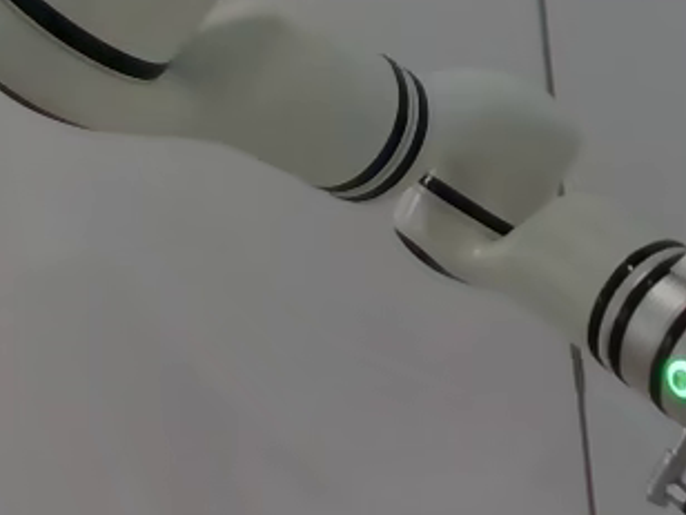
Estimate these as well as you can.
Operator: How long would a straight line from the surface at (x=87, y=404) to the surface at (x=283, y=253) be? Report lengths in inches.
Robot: That's roughly 5.3 inches.
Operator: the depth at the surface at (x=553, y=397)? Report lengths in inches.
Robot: It's about 29.6 inches away.
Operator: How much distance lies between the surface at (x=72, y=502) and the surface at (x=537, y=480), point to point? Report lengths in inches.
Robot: Looks like 10.1 inches.
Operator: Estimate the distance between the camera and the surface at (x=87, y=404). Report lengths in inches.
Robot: That's 29.8 inches.
